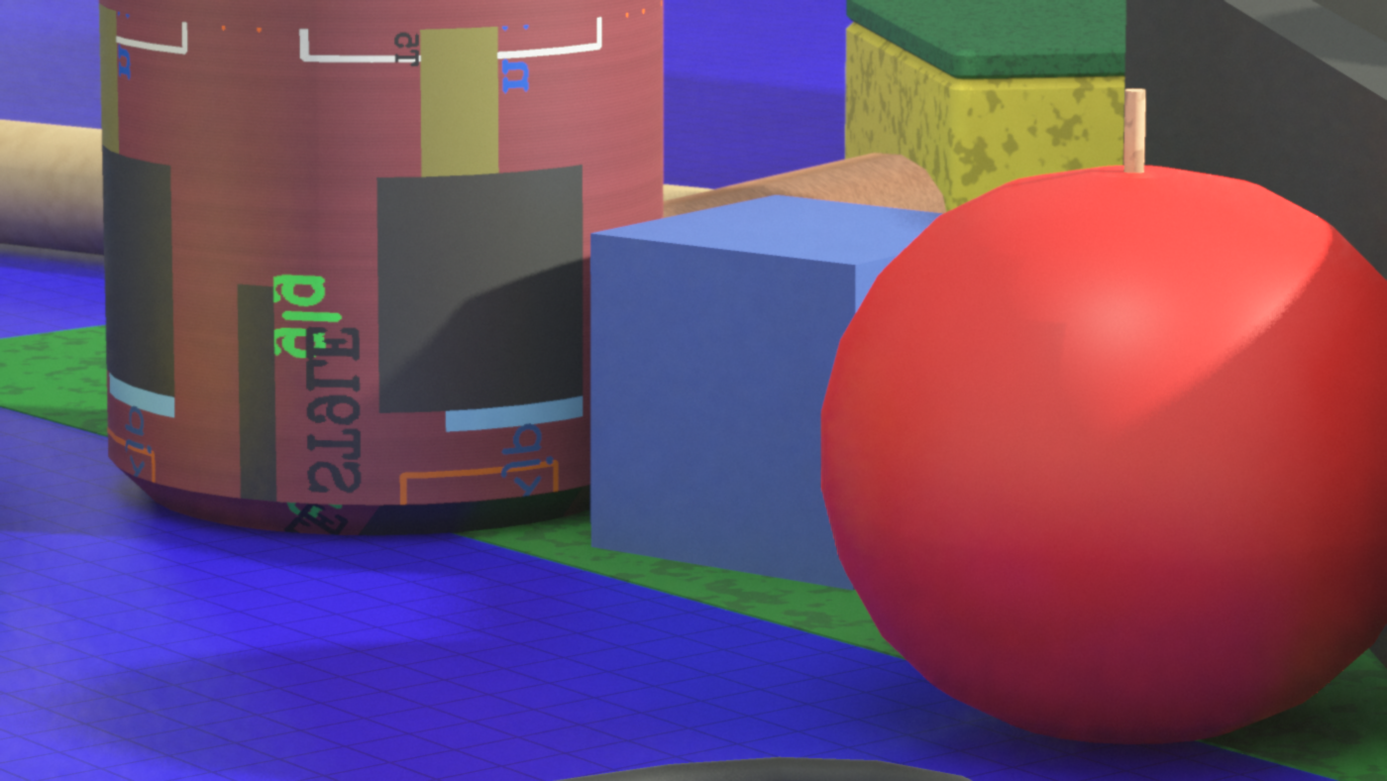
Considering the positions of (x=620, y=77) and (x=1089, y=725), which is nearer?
(x=1089, y=725)

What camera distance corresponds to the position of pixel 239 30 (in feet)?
2.347

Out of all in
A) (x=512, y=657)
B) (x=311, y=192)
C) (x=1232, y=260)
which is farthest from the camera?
(x=311, y=192)

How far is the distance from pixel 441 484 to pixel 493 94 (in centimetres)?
5.8

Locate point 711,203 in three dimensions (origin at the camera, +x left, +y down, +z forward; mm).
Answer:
(-3, -34, 883)

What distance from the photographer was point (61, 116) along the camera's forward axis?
3.914ft

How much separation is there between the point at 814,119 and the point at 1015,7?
0.434 feet

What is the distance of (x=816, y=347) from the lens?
2.278ft

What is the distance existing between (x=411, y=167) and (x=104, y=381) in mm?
153

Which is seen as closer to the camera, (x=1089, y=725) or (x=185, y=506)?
(x=1089, y=725)

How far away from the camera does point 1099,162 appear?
3.272 ft

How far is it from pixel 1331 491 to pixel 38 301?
405 mm

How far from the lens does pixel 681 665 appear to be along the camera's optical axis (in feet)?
2.150

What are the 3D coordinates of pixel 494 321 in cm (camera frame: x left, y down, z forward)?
(2.9, -1.0, 72.4)

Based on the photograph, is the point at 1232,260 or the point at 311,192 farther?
the point at 311,192

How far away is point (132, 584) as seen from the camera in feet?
2.302

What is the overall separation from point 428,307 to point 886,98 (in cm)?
34.7

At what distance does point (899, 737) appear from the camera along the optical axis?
61.9 cm

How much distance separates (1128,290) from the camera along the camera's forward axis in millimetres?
583

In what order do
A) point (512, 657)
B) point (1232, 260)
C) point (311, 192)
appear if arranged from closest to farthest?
1. point (1232, 260)
2. point (512, 657)
3. point (311, 192)

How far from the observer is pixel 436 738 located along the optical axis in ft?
2.027

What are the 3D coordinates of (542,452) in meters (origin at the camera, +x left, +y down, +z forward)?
(0.023, 0.009, 0.732)

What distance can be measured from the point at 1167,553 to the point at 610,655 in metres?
0.107
